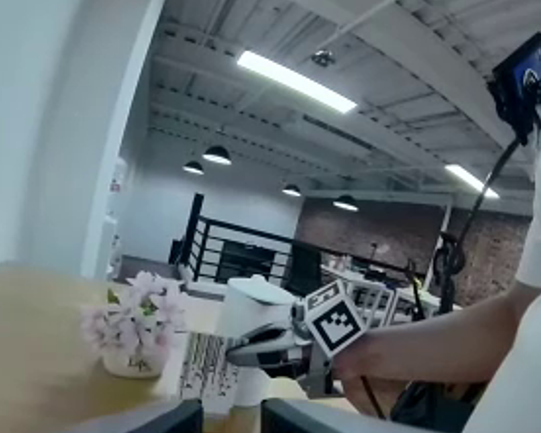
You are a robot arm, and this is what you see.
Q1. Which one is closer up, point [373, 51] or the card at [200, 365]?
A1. the card at [200, 365]

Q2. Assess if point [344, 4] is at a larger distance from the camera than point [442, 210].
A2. nope

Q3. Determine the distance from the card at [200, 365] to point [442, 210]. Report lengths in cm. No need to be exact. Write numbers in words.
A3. four hundred sixty-eight centimetres

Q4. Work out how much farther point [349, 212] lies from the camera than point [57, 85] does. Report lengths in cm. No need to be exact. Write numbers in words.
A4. three hundred fifty-four centimetres

